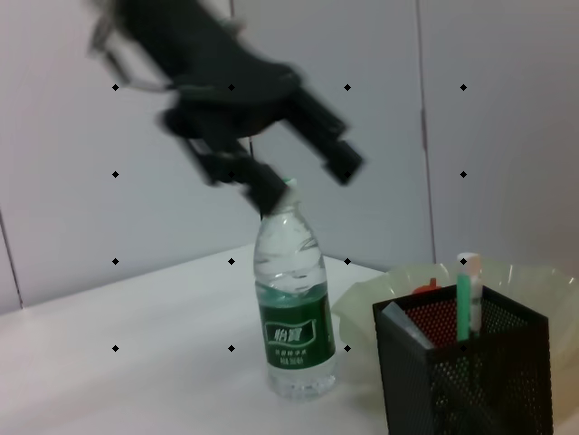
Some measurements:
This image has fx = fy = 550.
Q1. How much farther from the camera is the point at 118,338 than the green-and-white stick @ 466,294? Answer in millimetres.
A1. 307mm

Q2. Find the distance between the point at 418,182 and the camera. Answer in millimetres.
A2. 659mm

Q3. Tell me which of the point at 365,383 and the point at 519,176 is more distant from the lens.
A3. The point at 519,176

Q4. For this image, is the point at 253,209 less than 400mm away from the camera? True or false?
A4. False

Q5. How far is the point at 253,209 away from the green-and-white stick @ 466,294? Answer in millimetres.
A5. 679mm

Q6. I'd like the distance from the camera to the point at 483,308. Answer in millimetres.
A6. 347mm

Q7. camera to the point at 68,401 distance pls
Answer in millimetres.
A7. 516mm

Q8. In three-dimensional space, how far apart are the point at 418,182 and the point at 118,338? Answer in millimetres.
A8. 401mm

